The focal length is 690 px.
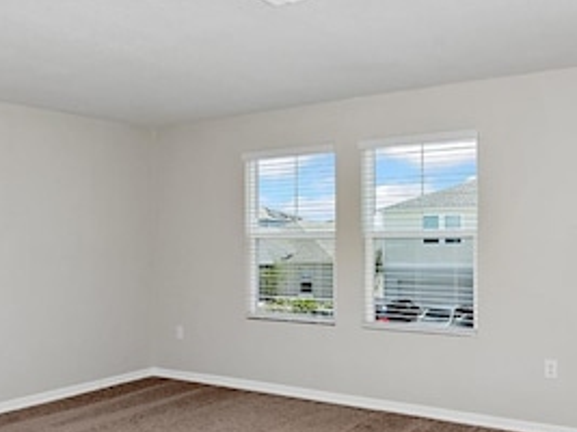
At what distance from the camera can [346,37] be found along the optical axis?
384 cm

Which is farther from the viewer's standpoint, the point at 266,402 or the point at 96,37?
the point at 266,402

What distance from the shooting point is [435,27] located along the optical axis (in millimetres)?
3700

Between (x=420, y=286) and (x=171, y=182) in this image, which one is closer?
(x=420, y=286)

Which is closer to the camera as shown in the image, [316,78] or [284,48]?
[284,48]

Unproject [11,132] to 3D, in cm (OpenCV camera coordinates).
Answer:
(-216, -64, 527)

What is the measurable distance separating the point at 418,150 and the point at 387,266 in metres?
0.92

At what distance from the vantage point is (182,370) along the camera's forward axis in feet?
20.8

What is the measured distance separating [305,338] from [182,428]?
4.63 feet

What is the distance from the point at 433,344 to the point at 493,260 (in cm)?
75

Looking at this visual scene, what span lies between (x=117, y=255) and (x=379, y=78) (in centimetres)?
285

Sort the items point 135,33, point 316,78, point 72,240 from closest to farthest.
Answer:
point 135,33 < point 316,78 < point 72,240

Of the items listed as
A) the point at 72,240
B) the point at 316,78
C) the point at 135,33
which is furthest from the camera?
the point at 72,240

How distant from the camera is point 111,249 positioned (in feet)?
20.0

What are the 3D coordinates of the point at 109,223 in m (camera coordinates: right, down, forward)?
(-1.61, 0.07, 6.09)

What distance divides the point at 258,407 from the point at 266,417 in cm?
32

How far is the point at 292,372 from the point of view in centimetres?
573

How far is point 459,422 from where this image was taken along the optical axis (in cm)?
494

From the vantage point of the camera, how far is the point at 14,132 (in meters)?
5.29

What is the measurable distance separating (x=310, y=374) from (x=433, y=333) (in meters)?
1.12

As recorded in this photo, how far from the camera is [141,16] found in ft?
11.1

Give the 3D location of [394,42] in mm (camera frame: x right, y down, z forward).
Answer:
(574, -959, 3954)

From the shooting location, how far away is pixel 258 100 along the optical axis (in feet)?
17.8
